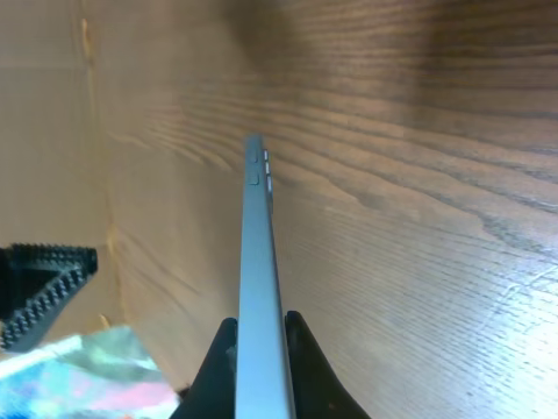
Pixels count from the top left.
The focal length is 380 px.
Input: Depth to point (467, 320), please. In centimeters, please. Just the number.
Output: 21.9
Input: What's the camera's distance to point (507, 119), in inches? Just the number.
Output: 7.3
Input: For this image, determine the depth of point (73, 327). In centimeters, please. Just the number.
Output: 81.5
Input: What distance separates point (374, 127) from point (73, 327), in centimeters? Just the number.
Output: 83.8
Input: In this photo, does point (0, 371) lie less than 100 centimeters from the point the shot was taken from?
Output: yes
